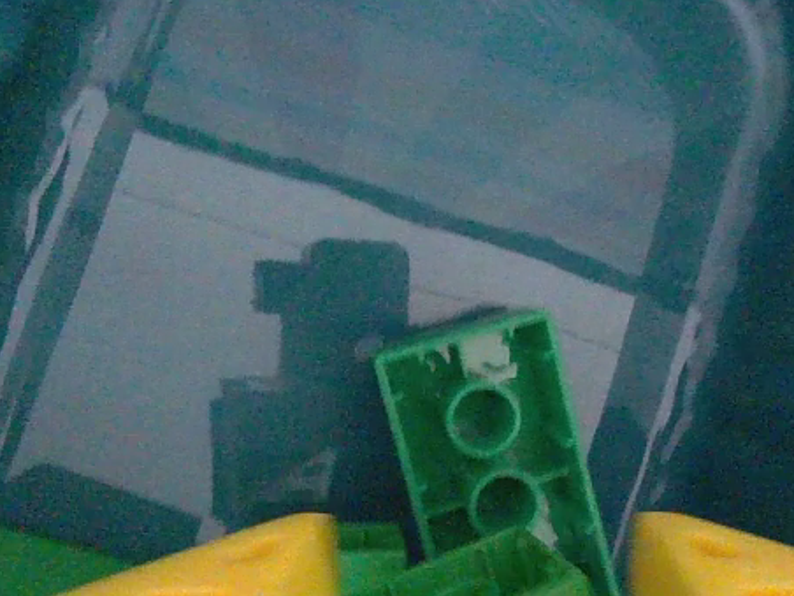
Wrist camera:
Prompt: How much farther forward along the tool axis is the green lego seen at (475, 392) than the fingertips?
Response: 37 millimeters

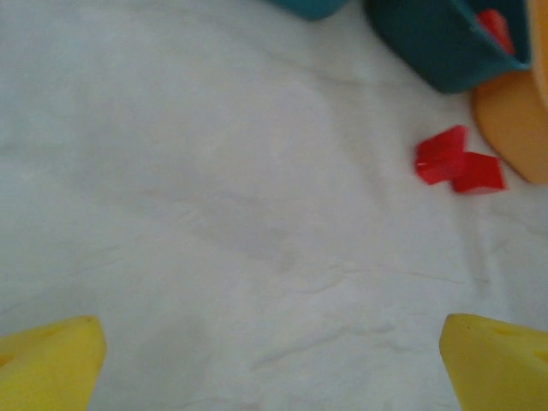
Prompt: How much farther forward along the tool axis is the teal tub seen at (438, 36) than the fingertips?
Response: 237 millimeters

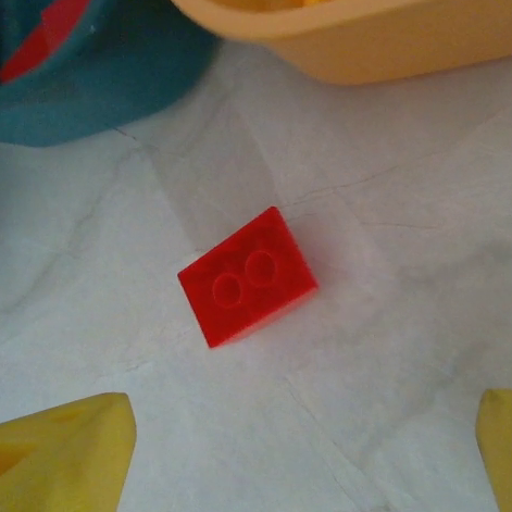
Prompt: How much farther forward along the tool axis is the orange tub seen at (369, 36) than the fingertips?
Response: 51 millimeters

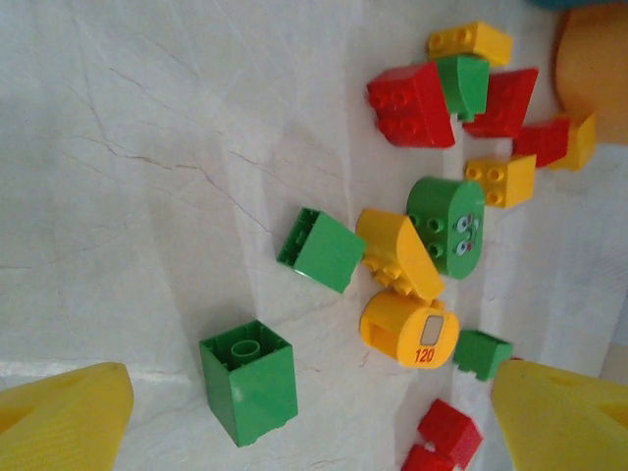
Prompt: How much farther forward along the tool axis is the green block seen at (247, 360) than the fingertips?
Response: 59 millimeters

